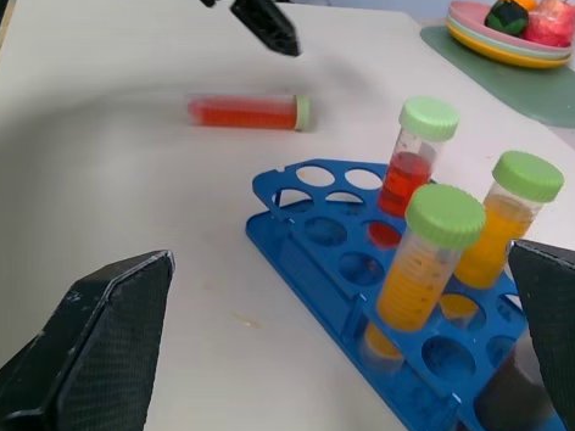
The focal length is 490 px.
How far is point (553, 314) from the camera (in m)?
0.085
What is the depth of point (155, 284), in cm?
9.0
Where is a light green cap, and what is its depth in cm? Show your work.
Pixel: (444, 213)
Edges: (411, 202), (481, 230)
Size in the image = √((481 - 411)² + (230 - 202)²) = 75 px
True size ≈ 3.3 cm
Distance from the camera = focal length × true size / size in the image = 490 × 3.3 / 75 = 21.6 cm
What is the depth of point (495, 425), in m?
0.211
